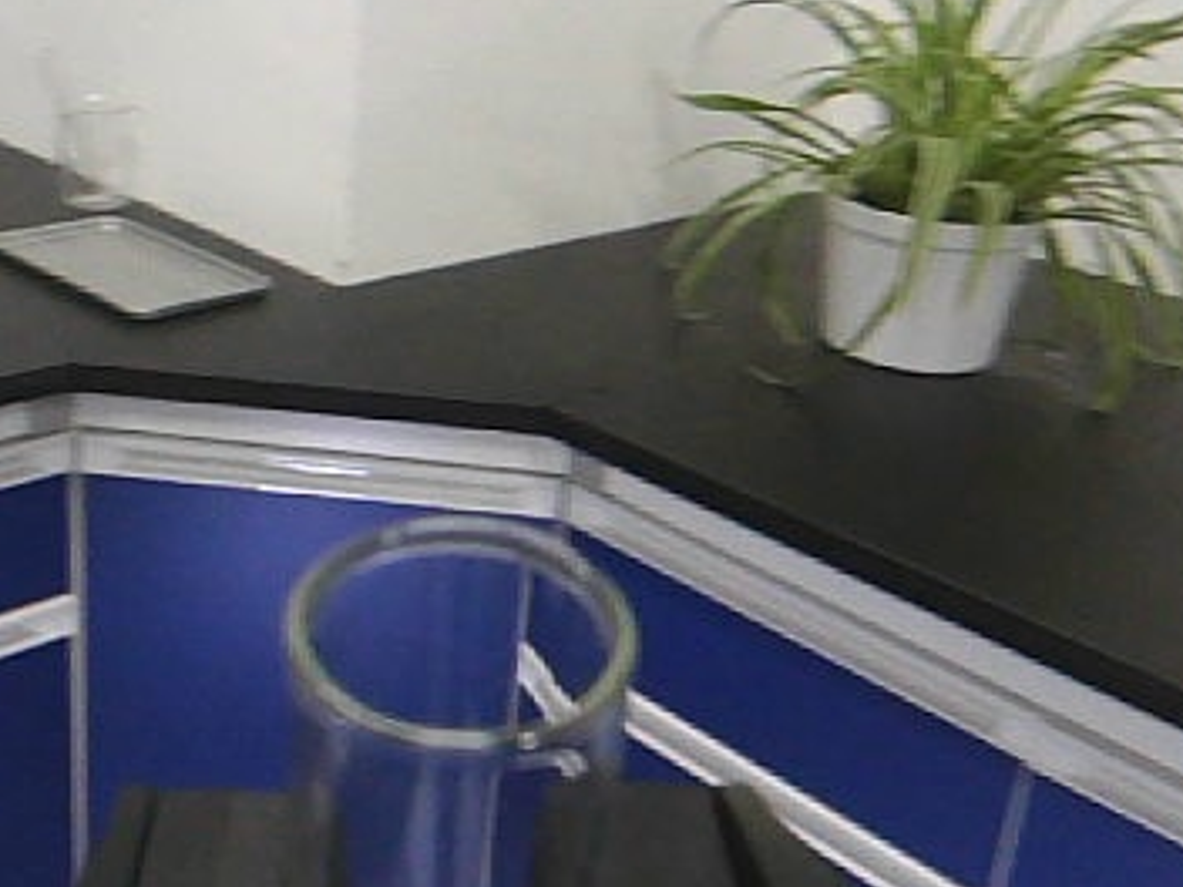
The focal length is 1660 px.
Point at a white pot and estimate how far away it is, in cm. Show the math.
Position in the image: (946, 330)
Opposite edges: (826, 278), (1009, 306)
Size in pixels = √((1009 − 826)² + (306 − 278)²) = 185 px
Actual size ≈ 14.1 cm
Distance from the camera = focal length × actual size / size in pixels = 1660 × 14.1 / 185 = 126.5 cm
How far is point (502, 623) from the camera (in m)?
0.107
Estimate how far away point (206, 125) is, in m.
1.496
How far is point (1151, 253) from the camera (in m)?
1.587
